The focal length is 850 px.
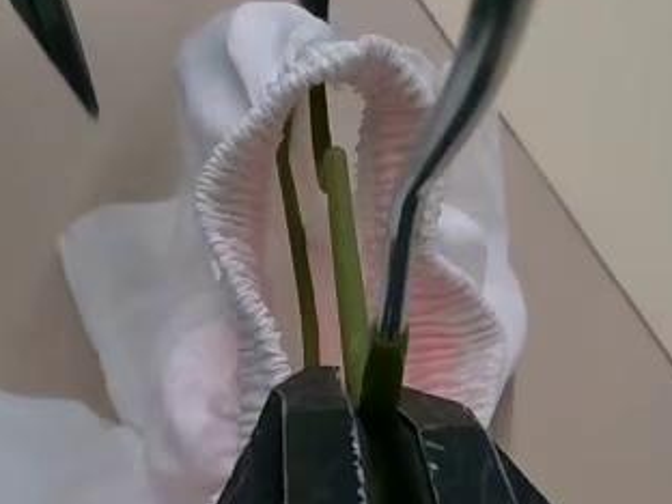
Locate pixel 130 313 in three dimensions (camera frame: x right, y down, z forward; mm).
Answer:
(-84, 25, 345)

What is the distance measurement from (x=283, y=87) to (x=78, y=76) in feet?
0.623

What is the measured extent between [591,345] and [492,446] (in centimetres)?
31.8

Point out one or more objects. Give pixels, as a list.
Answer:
- gathered waistband (246, 268)

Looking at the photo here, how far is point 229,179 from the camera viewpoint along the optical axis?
133 millimetres

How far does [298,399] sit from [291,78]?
0.204ft

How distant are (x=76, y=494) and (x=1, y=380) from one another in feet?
0.202

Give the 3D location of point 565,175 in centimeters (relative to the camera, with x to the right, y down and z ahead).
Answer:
(11.1, -3.6, 42.8)

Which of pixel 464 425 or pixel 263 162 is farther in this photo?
pixel 263 162

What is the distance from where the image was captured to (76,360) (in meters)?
0.346

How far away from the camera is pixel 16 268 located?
37.2 cm

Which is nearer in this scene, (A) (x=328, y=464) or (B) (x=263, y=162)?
(A) (x=328, y=464)

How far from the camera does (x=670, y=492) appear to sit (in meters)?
0.335

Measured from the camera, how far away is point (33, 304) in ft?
1.183

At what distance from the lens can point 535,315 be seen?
14.91 inches

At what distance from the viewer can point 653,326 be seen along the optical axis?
0.380 metres

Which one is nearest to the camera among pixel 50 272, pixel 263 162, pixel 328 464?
pixel 328 464

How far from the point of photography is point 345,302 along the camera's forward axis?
98mm
